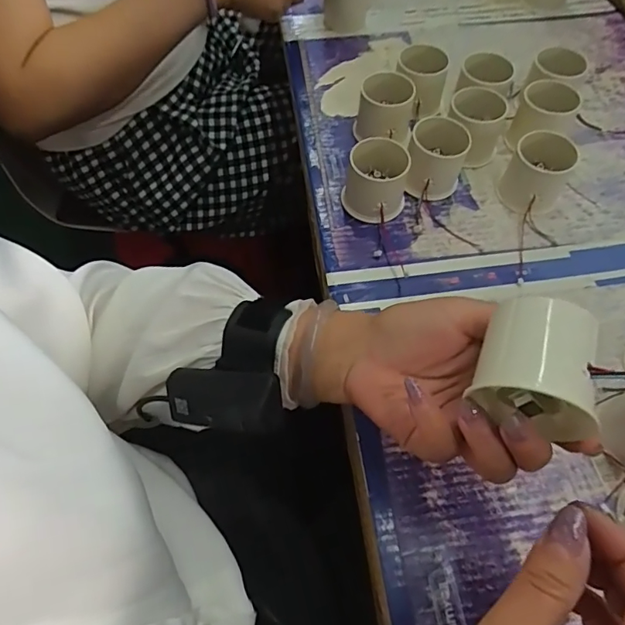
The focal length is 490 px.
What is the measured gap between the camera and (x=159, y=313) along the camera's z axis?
310mm

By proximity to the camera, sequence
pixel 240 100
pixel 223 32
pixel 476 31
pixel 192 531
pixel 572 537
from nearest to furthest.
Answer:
1. pixel 572 537
2. pixel 192 531
3. pixel 476 31
4. pixel 240 100
5. pixel 223 32

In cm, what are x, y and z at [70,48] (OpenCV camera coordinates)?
(-22.5, -24.5, 45.3)

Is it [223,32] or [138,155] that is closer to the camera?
[138,155]

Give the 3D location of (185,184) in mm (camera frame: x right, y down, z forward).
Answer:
(-167, -168, 641)

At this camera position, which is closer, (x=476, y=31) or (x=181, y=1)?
(x=181, y=1)

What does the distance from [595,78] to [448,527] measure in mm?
509

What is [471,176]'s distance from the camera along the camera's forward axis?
46.9 cm

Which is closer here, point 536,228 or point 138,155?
point 536,228

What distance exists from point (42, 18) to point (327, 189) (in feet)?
0.97

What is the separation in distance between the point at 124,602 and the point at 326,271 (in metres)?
0.28

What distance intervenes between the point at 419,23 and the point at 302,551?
1.949 ft

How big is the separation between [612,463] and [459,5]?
54.6 centimetres

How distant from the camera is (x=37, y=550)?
195mm

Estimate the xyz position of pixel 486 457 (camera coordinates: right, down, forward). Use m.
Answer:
(0.082, 0.069, 0.231)

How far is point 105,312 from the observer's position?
0.32 m

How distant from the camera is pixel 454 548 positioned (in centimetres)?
31.0

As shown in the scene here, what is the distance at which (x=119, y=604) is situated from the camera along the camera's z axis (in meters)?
0.22

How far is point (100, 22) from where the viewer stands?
462mm

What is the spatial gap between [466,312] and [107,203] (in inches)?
21.81

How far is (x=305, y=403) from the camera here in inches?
12.27

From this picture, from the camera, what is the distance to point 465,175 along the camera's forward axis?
1.524 ft

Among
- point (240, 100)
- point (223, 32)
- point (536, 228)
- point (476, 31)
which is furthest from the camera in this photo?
point (223, 32)
